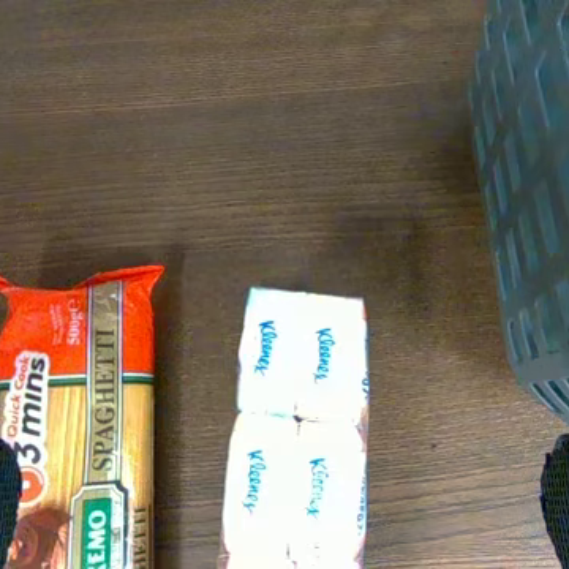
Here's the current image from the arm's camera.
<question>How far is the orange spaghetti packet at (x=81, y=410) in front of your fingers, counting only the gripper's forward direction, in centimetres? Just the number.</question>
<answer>12.9</answer>
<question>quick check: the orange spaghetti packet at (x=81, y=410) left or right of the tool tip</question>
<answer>left</answer>
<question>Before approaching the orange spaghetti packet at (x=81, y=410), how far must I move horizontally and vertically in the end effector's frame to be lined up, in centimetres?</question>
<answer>left: 10.6; down: 9.4</answer>
